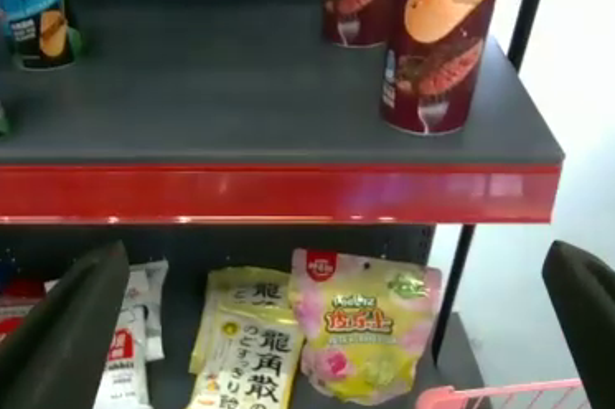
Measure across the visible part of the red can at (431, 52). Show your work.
Real span ≈ 6.1 cm
Edges: (390, 45), (480, 62)
Apparent span = √((480 − 390)² + (62 − 45)²) = 92 px
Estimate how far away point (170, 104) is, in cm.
43.1
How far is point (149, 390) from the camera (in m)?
0.733
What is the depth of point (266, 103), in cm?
43.0
